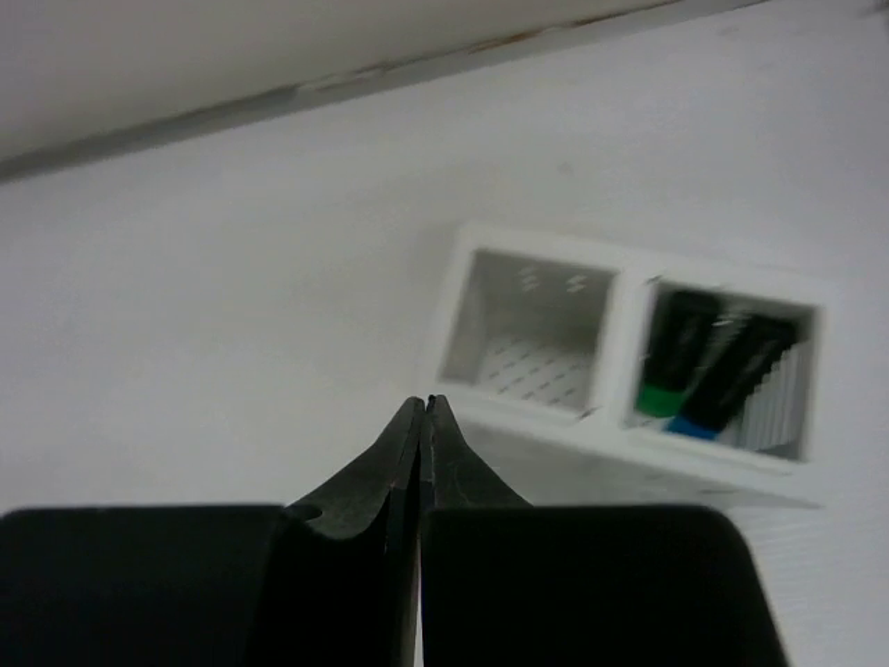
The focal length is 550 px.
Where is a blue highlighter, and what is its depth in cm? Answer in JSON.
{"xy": [764, 339], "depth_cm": 26.5}
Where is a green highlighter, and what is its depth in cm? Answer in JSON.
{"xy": [684, 334], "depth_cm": 26.9}
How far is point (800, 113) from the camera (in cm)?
40.6
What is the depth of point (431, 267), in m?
0.434
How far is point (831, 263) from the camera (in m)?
0.372
